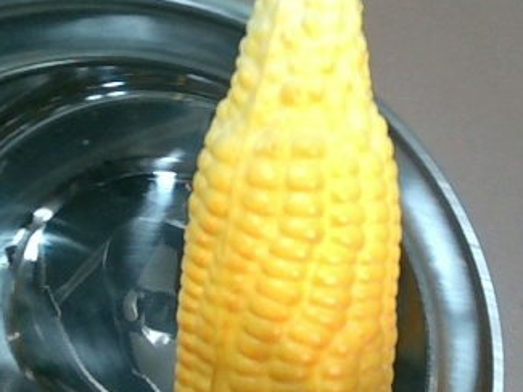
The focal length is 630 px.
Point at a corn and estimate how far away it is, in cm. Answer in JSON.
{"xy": [290, 280], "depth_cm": 10.9}
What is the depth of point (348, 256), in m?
0.109
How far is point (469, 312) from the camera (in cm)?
20.5
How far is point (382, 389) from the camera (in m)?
0.122
